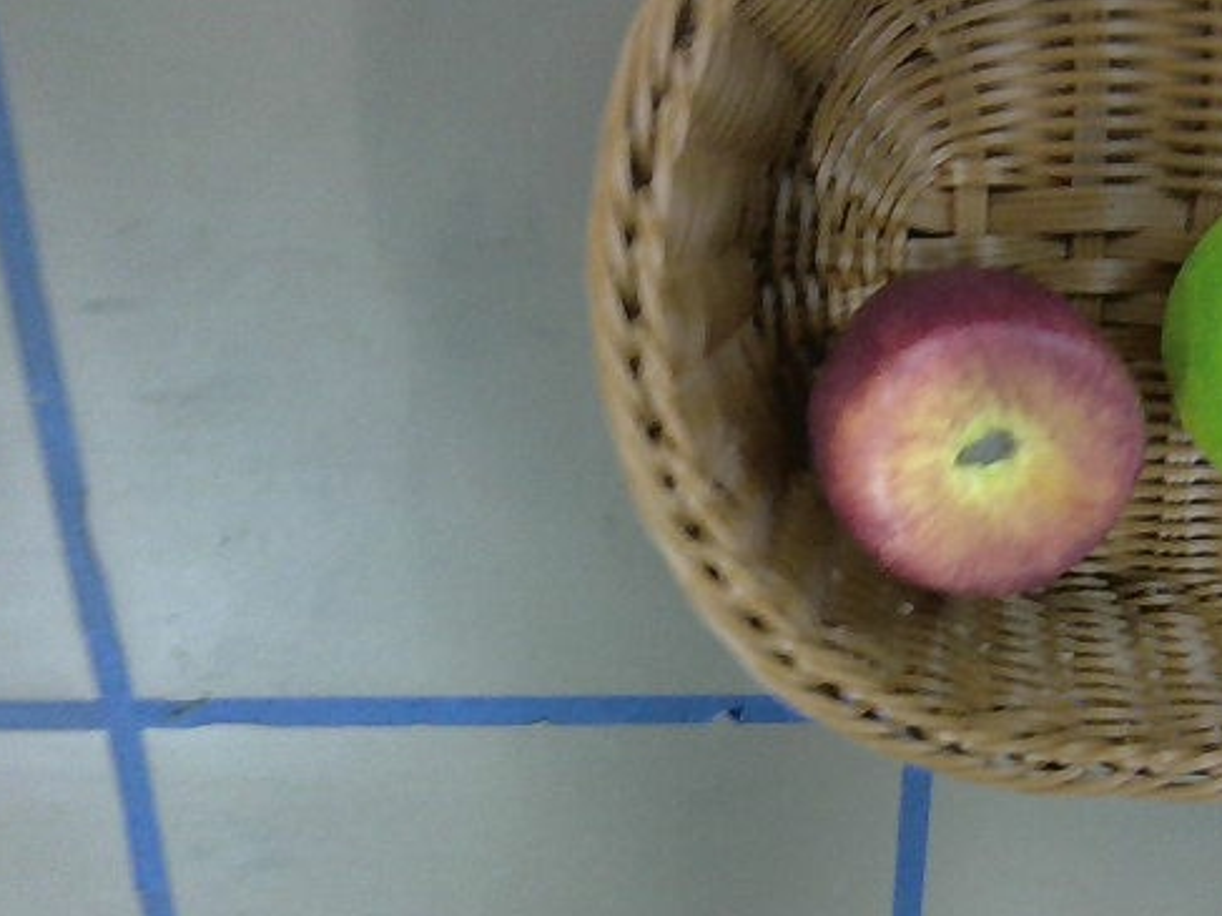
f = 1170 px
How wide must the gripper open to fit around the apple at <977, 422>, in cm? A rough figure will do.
7 cm

